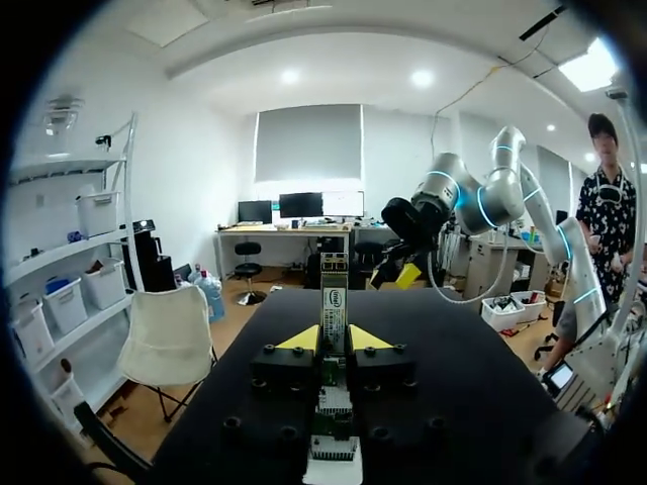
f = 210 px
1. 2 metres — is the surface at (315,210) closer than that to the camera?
nope
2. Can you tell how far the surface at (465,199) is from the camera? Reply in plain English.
The distance from the camera to the surface at (465,199) is 0.41 metres.
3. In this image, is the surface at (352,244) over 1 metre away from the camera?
yep
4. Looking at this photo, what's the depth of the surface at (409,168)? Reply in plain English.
The estimated depth of the surface at (409,168) from the camera is 2.80 metres.
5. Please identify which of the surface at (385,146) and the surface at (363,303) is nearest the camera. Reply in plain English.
Comparing the surface at (385,146) and the surface at (363,303), the smaller distance from the camera belongs to the surface at (363,303).
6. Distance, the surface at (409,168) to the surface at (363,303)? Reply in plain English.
The direct distance between the surface at (409,168) and the surface at (363,303) works out to 2.72 metres.
